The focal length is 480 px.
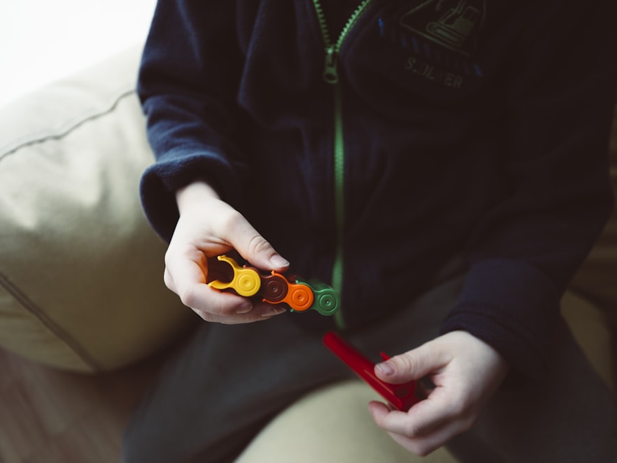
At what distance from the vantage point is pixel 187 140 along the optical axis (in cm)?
47

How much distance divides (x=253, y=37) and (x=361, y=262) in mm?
266

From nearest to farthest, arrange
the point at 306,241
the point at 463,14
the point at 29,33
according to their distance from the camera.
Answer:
the point at 463,14, the point at 306,241, the point at 29,33

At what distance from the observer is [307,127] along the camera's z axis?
502 millimetres

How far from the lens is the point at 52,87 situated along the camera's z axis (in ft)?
1.90

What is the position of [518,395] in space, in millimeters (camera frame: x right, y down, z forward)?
(231, 181, 536)

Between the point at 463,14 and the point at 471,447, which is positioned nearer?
the point at 463,14

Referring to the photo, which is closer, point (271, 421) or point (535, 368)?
point (535, 368)

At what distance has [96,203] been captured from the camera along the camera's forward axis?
1.74 ft

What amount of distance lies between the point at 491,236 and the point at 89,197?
46 centimetres

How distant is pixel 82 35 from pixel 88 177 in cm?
27

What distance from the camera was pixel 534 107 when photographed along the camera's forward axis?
1.65 ft

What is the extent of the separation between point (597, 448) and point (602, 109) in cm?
35

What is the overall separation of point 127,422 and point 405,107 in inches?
24.4

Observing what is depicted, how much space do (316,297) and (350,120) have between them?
23 cm

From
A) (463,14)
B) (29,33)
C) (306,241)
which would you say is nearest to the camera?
(463,14)

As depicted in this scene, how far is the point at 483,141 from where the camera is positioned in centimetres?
56

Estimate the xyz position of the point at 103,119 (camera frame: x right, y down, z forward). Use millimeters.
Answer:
(-244, -133, 570)

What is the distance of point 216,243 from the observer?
0.41m

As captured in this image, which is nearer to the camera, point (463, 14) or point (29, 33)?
point (463, 14)

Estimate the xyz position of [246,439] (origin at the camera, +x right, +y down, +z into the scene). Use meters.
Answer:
(-0.08, 0.28, 0.65)

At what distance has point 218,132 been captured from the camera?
518mm

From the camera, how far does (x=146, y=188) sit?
457 millimetres
